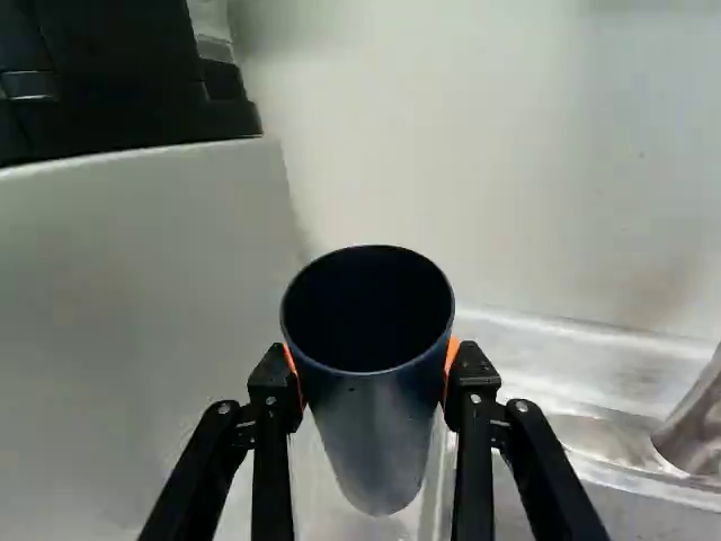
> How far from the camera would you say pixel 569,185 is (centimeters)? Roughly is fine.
30 cm
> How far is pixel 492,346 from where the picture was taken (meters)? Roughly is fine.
0.39 m
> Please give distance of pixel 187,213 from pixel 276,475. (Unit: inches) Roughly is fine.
9 in
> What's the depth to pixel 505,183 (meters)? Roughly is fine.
0.32 m
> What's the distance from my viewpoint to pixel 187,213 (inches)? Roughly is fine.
9 in
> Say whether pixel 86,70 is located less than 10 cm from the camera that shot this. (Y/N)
N
